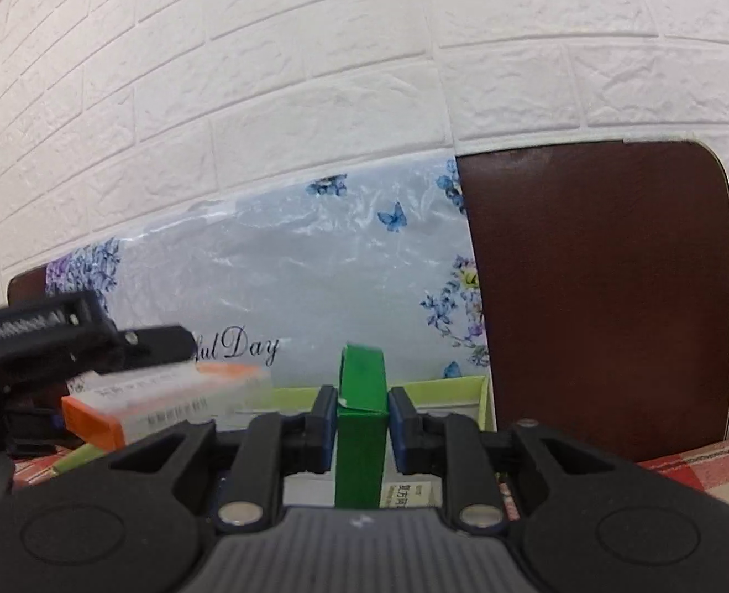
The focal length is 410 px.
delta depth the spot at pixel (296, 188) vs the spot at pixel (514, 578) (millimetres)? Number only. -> 259
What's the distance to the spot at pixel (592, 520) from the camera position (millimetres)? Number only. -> 49
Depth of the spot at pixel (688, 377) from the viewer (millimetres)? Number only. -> 237
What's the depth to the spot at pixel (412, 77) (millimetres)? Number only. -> 283
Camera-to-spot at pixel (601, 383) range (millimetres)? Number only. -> 259
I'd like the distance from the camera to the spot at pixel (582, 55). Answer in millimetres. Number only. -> 244
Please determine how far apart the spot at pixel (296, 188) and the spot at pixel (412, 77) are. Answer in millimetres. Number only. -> 125
